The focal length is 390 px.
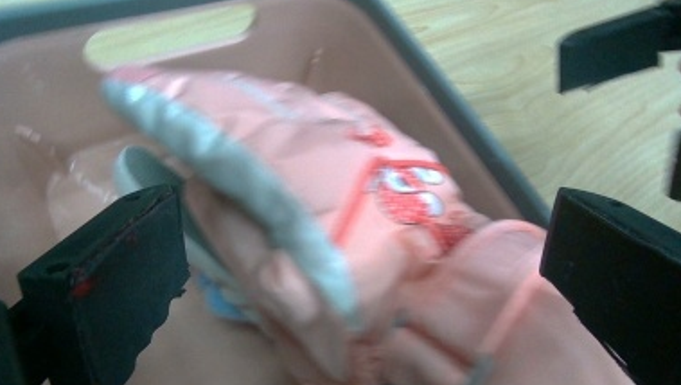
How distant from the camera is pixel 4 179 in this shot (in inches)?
6.19

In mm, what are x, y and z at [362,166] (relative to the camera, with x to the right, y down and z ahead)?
(7, -9, 129)

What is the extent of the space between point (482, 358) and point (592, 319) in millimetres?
38

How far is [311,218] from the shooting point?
4.22 inches

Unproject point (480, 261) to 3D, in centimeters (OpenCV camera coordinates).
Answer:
(4.3, 2.1, 12.1)

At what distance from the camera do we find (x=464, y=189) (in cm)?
18.8

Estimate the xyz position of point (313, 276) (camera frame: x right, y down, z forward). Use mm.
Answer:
(-8, 25, 118)

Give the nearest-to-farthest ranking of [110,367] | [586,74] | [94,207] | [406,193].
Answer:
[110,367]
[406,193]
[586,74]
[94,207]

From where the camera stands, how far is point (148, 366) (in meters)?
0.17

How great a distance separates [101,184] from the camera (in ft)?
0.67

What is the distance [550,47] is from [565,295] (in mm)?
365

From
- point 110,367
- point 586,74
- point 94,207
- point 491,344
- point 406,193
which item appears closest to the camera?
point 110,367

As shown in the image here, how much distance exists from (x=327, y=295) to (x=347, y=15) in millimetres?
157

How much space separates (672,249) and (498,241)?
51mm

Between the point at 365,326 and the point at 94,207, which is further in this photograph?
the point at 94,207

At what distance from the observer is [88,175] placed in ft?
0.67

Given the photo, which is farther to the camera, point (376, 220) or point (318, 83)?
point (318, 83)

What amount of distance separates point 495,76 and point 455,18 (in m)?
0.07

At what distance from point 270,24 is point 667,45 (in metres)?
0.18

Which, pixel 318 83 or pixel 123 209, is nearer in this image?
pixel 123 209

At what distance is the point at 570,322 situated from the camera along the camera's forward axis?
98 mm

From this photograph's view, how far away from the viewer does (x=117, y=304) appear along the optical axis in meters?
0.07

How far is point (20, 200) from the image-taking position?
0.17 meters
